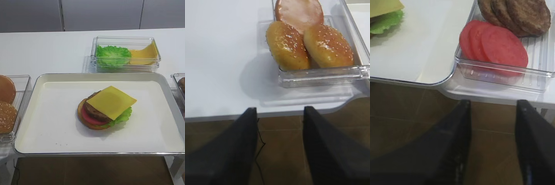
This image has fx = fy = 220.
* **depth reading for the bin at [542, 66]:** 33 centimetres
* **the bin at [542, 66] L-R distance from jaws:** Right 7 centimetres
